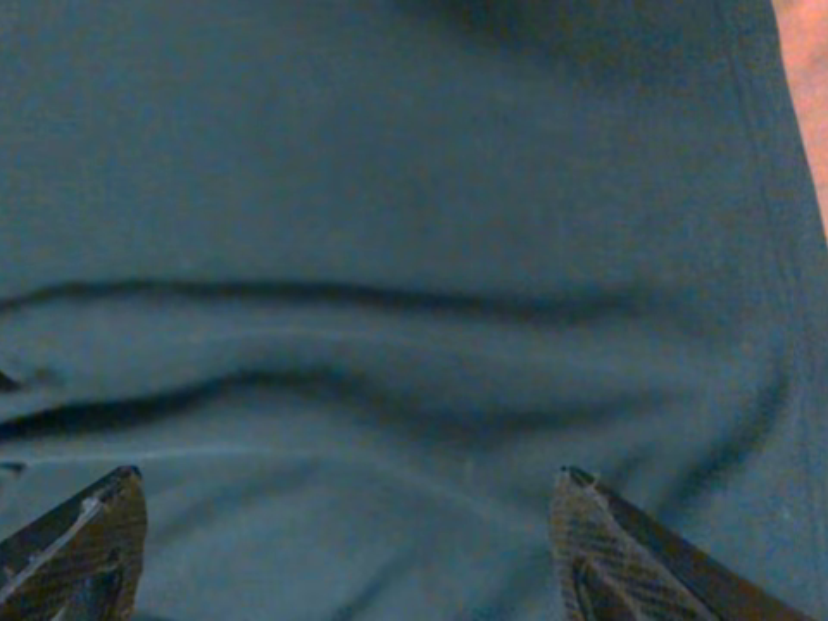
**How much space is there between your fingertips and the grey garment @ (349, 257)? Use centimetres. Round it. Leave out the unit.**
19

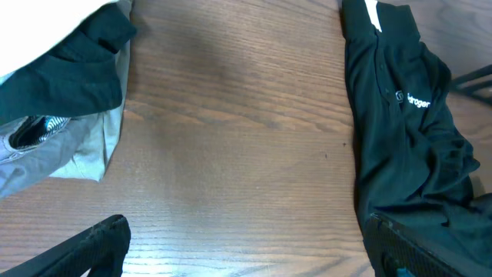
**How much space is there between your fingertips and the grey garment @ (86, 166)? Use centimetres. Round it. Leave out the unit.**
24

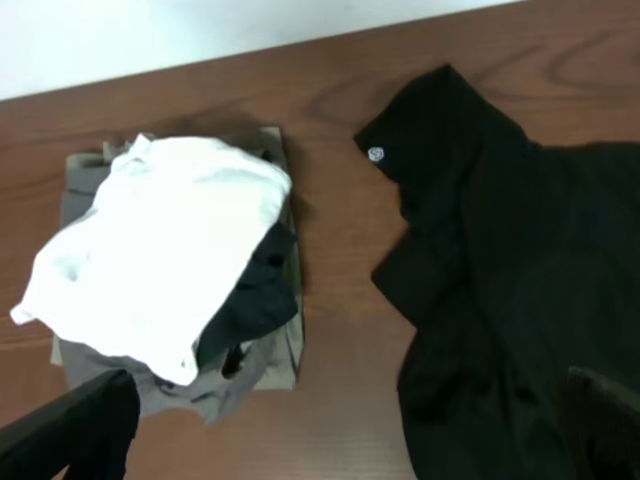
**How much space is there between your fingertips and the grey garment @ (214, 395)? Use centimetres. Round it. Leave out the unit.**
38

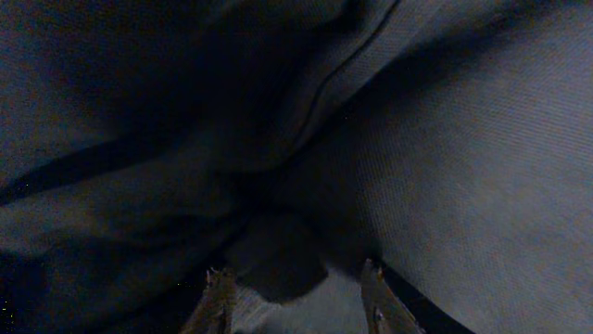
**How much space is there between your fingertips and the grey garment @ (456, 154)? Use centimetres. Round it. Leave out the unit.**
6

